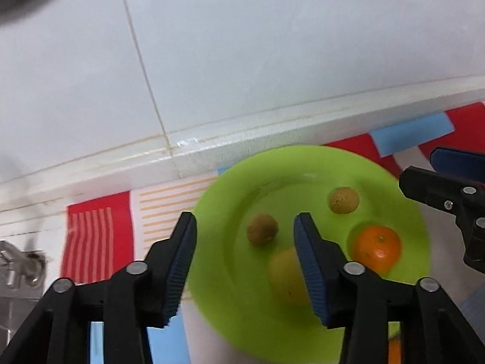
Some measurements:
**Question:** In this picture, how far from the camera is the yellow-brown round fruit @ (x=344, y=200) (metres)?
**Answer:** 0.22 metres, roughly.

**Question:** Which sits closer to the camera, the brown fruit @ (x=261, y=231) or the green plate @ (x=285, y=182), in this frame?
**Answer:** The brown fruit.

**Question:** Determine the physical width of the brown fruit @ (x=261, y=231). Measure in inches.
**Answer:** 1 inch

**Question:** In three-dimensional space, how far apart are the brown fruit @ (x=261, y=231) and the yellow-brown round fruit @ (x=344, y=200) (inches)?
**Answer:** approx 3 inches

